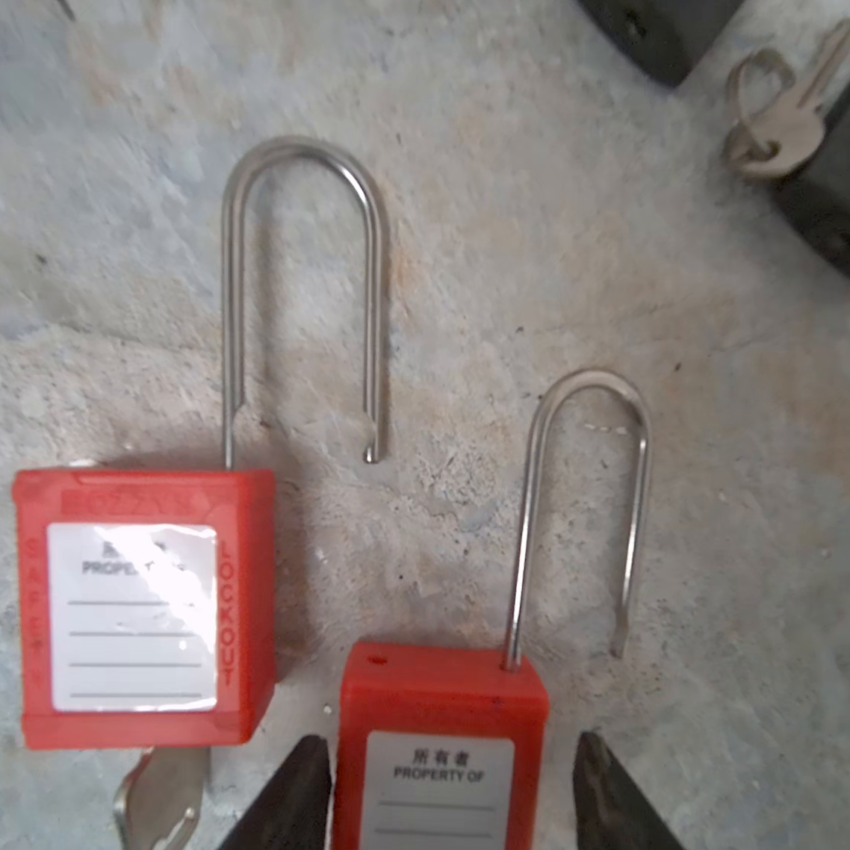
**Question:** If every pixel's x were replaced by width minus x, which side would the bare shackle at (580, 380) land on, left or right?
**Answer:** left

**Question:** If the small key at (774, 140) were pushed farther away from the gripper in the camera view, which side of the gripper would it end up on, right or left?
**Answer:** right

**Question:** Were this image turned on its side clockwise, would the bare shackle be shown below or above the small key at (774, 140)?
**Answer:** above

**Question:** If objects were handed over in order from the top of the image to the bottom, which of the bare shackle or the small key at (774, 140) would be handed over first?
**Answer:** the small key

